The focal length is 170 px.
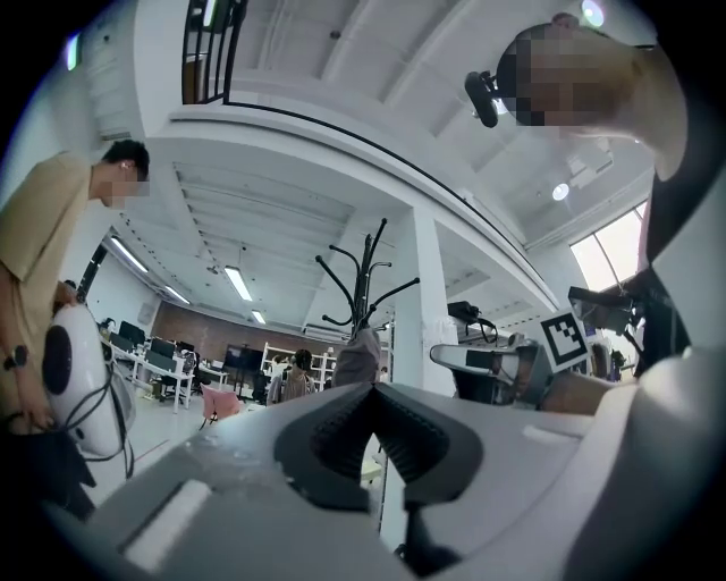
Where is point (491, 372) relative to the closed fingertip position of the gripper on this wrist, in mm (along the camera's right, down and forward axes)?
(143, 43, 58)

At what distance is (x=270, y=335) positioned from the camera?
177.88 inches

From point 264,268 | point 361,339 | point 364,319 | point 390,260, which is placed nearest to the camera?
point 361,339

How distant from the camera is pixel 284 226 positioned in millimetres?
1769

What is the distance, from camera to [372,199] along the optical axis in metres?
1.183

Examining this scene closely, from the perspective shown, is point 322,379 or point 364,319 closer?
point 364,319

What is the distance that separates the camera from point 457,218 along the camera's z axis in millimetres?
1516

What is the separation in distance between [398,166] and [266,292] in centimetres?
330.4

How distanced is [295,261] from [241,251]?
0.858m

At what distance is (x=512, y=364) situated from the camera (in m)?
0.159

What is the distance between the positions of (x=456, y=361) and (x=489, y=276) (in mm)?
2242

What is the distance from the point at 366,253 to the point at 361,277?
110 millimetres

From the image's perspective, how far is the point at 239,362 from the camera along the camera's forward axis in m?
3.977

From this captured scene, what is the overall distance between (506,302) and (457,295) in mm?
1645

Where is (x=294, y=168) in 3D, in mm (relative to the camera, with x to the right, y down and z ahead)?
(-491, -854, 969)

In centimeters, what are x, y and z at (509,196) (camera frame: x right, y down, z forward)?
(378.9, -254.3, 336.9)

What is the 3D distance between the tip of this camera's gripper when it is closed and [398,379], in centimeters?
88.3

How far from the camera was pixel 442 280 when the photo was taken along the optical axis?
3.342 ft

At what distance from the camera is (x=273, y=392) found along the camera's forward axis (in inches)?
52.33

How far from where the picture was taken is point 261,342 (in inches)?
171.58

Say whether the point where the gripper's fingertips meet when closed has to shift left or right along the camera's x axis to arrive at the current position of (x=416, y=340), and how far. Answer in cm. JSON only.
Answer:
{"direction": "right", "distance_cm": 24.6}

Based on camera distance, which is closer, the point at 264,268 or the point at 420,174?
the point at 420,174

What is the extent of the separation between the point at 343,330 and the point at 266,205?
12.208ft

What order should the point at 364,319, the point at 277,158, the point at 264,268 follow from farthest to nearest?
1. the point at 264,268
2. the point at 277,158
3. the point at 364,319

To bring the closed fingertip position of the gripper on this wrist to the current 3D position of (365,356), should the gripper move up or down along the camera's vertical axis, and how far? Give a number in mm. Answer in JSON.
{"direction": "down", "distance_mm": 97}

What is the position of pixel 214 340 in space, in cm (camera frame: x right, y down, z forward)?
(-430.2, 136.8, 384.0)

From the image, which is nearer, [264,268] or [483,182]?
[264,268]
